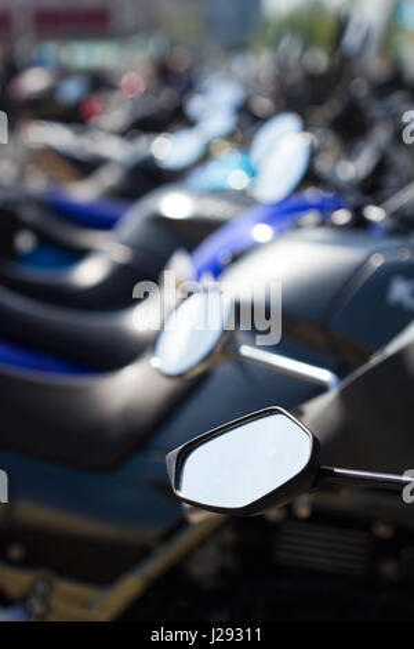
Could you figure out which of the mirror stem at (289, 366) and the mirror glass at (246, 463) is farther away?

mirror stem

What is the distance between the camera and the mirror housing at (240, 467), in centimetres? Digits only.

149

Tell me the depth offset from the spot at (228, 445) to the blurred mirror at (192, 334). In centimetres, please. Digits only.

40

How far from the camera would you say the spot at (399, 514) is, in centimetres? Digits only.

188

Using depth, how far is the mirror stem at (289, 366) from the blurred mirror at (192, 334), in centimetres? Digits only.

20

